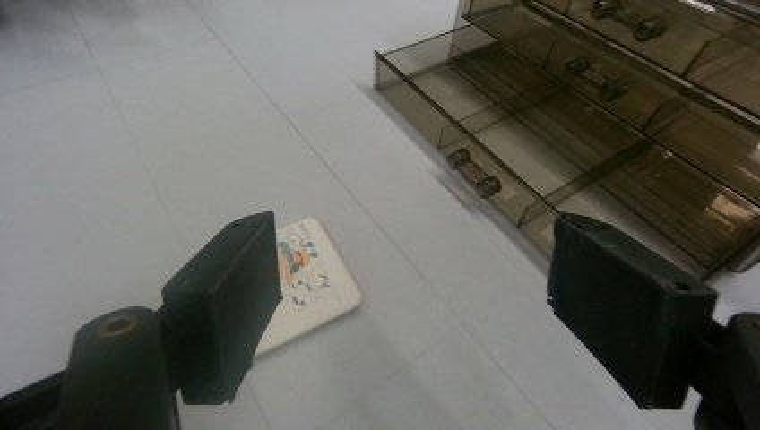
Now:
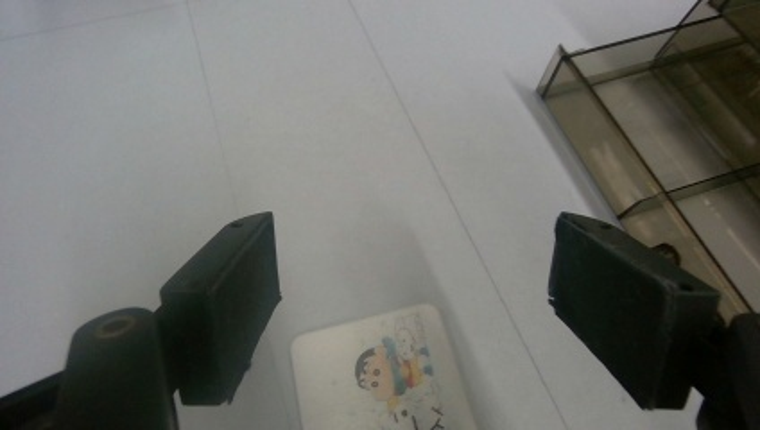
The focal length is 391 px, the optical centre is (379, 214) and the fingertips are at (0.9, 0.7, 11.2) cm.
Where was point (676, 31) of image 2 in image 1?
[454, 33]
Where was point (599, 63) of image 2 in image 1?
[408, 62]
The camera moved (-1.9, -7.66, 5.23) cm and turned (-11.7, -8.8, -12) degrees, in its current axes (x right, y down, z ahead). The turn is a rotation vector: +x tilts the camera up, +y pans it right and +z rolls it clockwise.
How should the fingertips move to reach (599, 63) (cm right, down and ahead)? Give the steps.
Match in image 1: (408, 62)
Lens distortion: small
With the camera's turn undone = (408, 62) rotated by (11.7, 8.8, 12) degrees = (521, -28)
Shift in y = -28 − 63 = -91 px
Pixels from centre = -28 − 214 = -242 px
Depth = (focal length × move down − pixels from centre × move ahead) / shift = (391 × (-7.66) − (-242) × 5.23) / (-91) = (-2995.06 − (-1265.66)) / (-91) = -1729.4 / (-91) = 19.0 cm
Right of the camera = (x − centre x) × depth / focal length = (599 − 379) × 19.0 / 391 = 10.7 cm
Down from the camera = (y − centre y) × depth / focal length = (63 − 214) × 19.0 / 391 = -7.3 cm
Offset = (right, down, depth) − fingertips = (10.7, -7.3, 19.0) − (0.9, 0.7, 11.2) = (9.8, -8.0, 7.8) cm
Between the fingers? no
